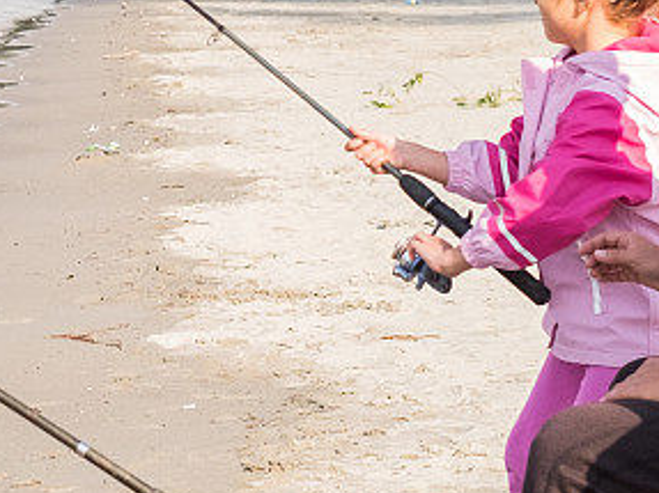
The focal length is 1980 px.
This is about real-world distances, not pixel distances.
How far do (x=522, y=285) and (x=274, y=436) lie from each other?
6.02 ft

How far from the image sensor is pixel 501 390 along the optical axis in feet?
19.4

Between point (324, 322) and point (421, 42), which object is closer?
point (324, 322)

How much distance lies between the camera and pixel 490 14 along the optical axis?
19238mm

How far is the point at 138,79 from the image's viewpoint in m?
15.1

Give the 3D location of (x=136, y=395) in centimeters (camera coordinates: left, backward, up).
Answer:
(59, -607, -46)

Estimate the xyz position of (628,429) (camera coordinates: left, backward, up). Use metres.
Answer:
(-0.47, -3.07, -0.29)

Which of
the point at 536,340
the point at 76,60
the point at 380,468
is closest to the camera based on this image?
the point at 380,468

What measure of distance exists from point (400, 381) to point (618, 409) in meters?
2.98

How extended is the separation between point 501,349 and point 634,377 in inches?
126

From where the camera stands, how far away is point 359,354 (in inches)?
254

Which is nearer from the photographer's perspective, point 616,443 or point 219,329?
point 616,443

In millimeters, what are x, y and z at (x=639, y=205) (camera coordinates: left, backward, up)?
(-547, -3482, 73)

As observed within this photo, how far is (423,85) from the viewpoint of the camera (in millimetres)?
13757

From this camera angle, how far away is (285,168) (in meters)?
10.4

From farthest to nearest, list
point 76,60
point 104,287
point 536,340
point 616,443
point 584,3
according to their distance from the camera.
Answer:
point 76,60 → point 104,287 → point 536,340 → point 584,3 → point 616,443

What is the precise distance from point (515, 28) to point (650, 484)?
48.7ft

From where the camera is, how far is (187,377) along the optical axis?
624 cm

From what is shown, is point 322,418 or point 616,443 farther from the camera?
point 322,418

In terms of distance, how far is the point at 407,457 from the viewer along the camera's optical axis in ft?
17.4

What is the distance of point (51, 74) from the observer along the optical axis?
15.9 meters

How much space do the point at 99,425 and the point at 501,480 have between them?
1298mm

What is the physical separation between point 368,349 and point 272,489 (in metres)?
1.47
